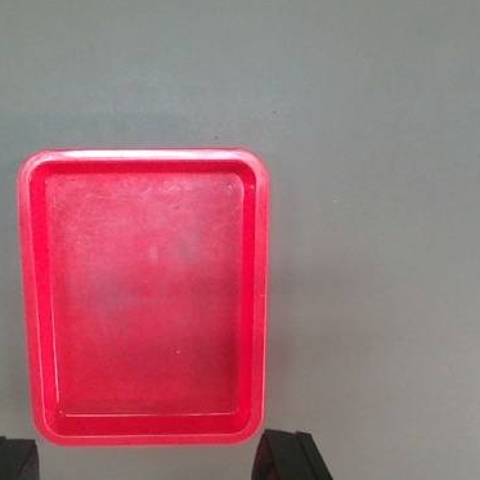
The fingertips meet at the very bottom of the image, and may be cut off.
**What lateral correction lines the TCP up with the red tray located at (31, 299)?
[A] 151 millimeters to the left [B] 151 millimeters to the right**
A

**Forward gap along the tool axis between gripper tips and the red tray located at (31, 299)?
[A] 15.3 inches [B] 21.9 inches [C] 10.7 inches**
A

